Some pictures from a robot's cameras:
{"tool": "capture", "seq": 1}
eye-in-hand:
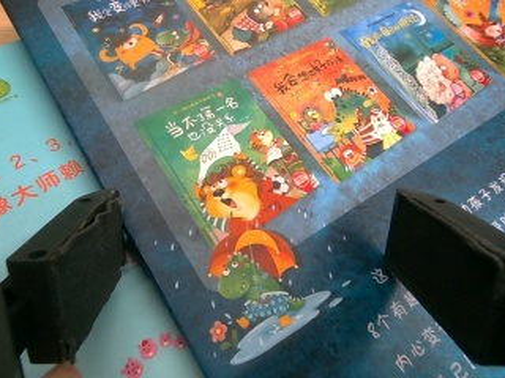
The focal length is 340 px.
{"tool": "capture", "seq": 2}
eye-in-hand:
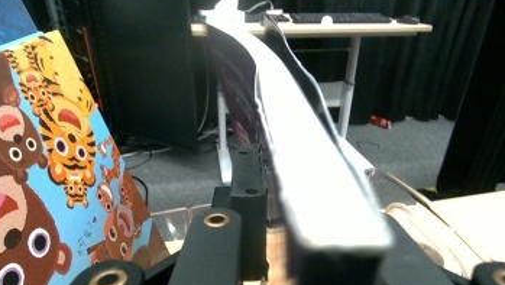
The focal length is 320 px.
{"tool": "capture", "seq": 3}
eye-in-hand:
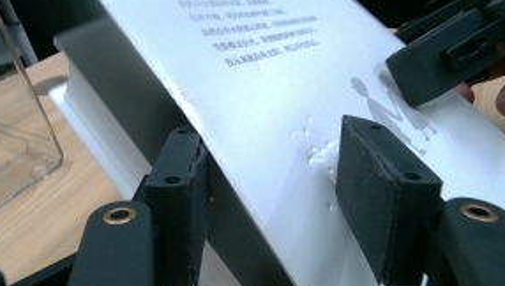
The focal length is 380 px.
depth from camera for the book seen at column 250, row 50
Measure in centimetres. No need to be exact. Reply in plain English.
Maybe 14 cm.

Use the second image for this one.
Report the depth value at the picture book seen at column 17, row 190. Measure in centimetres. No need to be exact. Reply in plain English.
Close to 12 cm.

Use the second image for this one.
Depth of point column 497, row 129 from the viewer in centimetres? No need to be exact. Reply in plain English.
The camera is 121 cm from point column 497, row 129.

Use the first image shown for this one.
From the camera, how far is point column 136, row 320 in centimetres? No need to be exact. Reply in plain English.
Its depth is about 9 cm.

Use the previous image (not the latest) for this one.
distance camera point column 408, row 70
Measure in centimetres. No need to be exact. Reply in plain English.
Its depth is about 215 cm.

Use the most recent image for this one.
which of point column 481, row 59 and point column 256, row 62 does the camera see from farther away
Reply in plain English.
Point column 481, row 59 is further away.

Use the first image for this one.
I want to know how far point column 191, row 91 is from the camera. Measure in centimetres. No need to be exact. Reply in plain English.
Roughly 11 cm from the viewpoint.

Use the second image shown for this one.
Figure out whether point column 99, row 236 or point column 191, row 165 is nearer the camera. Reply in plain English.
The nearer one is point column 99, row 236.

